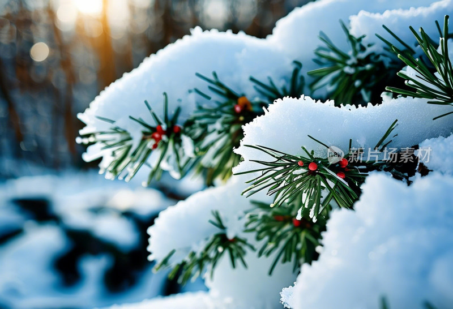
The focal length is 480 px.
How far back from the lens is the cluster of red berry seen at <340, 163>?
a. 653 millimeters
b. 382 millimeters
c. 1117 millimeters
b
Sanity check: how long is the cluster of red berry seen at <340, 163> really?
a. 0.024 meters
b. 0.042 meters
b
